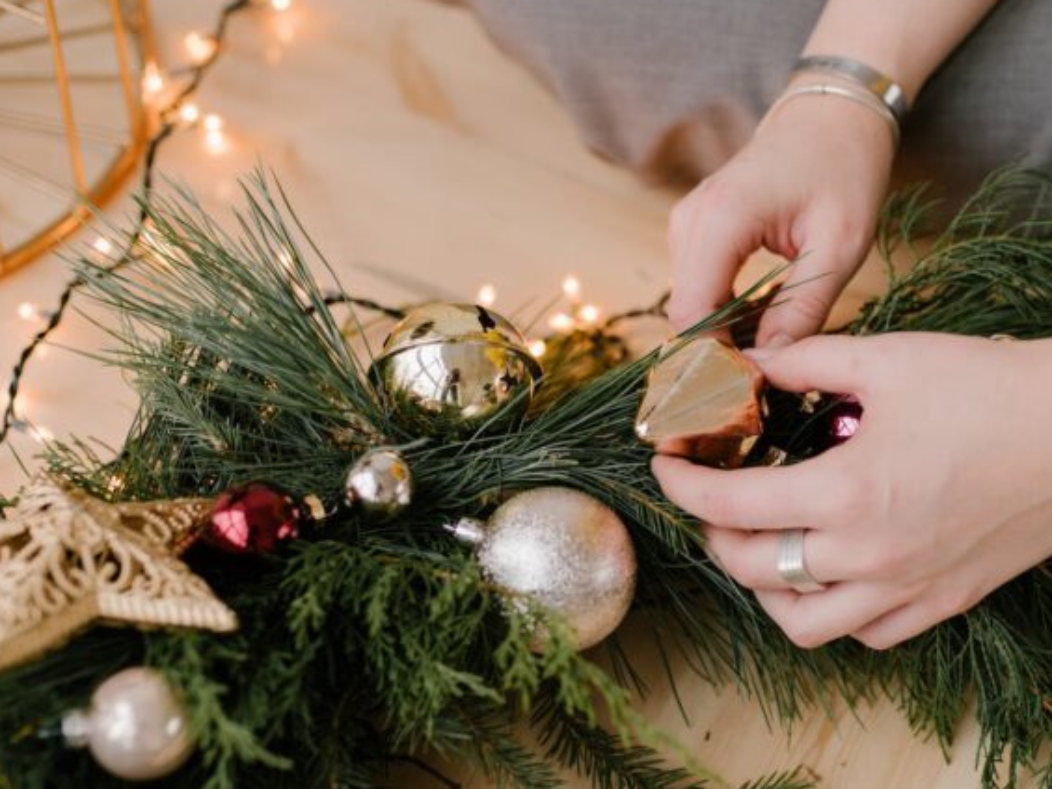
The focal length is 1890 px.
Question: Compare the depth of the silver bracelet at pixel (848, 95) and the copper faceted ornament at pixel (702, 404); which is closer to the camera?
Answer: the copper faceted ornament

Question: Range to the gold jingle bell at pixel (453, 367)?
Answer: 75.1 centimeters

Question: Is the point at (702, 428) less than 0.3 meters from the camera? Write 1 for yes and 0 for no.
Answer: 0

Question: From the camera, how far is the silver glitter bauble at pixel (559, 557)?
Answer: 72.8 centimeters

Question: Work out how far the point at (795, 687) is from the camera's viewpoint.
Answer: 83.0 centimeters

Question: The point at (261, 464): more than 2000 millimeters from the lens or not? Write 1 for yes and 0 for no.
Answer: 0

